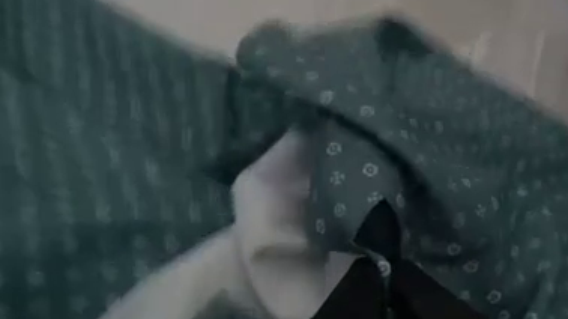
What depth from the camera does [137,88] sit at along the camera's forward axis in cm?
19.0

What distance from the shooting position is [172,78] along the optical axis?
19.1 cm

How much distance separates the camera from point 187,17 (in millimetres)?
215

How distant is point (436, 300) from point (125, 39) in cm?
16.4

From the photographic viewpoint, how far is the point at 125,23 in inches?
8.04

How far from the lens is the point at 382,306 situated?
80 millimetres

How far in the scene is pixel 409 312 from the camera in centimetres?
8.1

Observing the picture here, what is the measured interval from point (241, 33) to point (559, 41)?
0.16m

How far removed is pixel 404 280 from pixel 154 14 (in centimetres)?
16.6

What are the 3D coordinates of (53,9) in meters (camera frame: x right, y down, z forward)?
(-0.088, -0.057, 0.208)

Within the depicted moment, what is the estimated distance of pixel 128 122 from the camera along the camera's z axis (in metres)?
0.18

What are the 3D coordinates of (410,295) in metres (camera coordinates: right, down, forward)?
(0.022, 0.024, 0.083)

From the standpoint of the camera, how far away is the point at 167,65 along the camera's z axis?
7.64 inches

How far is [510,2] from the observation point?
24.9 cm

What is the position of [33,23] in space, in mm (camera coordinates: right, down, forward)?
(-93, -51, 203)

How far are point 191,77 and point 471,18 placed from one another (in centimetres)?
14.1
